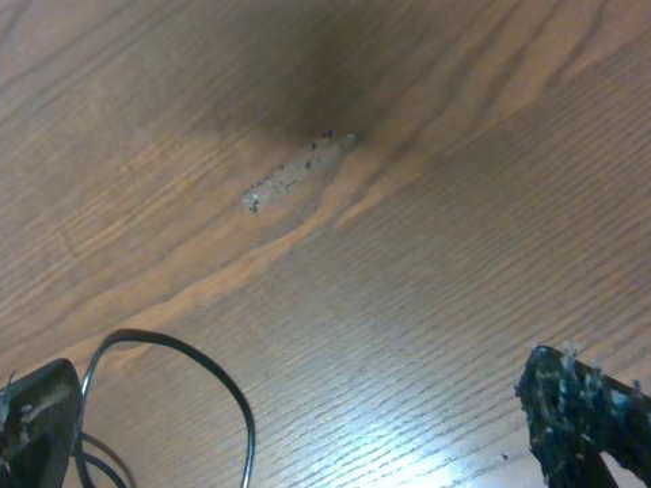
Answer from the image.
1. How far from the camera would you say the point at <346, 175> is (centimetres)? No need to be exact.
About 28 centimetres.
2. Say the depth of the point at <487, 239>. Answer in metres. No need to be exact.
About 0.26 metres.
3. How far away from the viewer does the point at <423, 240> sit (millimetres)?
About 269 millimetres.
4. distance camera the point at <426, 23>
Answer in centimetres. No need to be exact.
About 28 centimetres.
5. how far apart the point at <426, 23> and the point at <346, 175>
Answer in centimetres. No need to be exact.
About 11 centimetres.
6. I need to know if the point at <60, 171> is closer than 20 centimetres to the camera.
No.
